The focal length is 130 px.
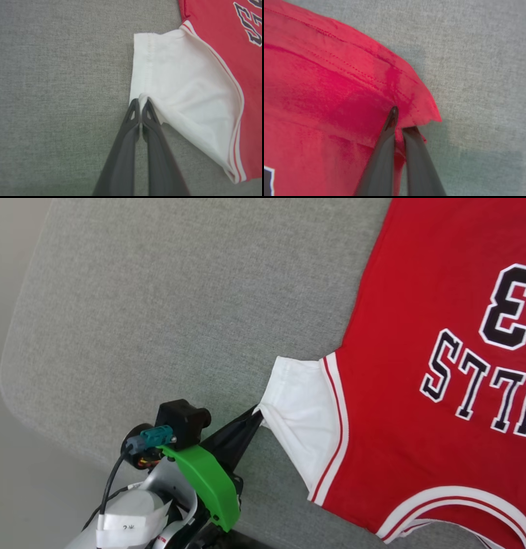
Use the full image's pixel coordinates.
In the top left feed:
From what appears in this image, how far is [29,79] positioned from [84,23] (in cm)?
6.8

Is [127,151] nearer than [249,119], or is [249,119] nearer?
[127,151]

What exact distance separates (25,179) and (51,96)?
63 mm

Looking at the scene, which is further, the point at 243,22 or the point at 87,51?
the point at 243,22

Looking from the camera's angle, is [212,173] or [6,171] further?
[212,173]

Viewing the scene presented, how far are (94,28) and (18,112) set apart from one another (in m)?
0.094

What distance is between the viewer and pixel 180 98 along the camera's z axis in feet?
0.396

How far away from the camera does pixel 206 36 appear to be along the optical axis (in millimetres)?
141

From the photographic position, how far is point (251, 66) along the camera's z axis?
0.145 meters

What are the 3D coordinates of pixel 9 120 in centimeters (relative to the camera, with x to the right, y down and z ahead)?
(-9.0, 1.7, 9.9)

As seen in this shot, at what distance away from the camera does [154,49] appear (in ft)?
0.396

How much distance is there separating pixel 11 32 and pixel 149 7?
131 millimetres

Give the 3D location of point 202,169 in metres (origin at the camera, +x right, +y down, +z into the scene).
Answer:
(0.068, 0.068, 0.123)

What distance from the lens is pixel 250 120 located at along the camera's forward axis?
0.440 ft

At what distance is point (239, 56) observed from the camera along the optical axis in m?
0.145

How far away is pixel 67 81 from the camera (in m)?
0.110

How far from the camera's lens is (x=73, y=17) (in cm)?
12.0

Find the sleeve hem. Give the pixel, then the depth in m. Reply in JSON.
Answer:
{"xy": [147, 68], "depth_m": 0.120}
